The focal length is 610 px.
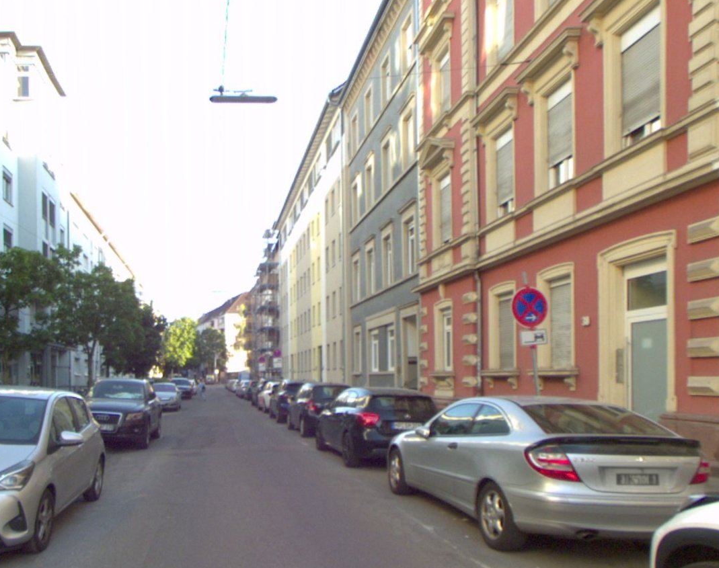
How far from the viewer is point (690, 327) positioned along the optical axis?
9.85 m

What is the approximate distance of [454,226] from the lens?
58.7 feet

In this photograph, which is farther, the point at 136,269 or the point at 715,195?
the point at 136,269

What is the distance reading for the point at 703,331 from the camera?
9.61 metres

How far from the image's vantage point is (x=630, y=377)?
11.3 m

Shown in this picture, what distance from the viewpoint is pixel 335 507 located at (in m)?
7.70

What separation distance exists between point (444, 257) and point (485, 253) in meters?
2.03

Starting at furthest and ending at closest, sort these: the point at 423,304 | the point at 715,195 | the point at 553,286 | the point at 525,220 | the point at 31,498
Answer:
the point at 423,304, the point at 525,220, the point at 553,286, the point at 715,195, the point at 31,498

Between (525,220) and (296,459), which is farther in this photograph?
(525,220)

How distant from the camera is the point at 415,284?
21.3m

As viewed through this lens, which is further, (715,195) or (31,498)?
(715,195)

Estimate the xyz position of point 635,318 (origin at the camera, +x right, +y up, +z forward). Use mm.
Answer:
(4395, -679, 11382)

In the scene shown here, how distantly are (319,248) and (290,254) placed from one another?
14.1 meters

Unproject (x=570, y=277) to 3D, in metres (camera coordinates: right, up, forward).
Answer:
(3.81, 0.02, 12.87)

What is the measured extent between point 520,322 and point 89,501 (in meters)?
6.47

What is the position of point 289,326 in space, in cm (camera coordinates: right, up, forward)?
(-647, -370, 5365)

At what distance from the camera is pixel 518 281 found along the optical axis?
14.8 metres

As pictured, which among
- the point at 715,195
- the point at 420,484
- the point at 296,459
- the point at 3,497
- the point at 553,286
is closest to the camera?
the point at 3,497

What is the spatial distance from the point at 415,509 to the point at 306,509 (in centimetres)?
143

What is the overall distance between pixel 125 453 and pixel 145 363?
31.4 metres

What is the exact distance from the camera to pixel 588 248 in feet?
40.4

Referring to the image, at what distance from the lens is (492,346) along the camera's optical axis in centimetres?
1579

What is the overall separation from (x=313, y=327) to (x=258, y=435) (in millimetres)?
23285
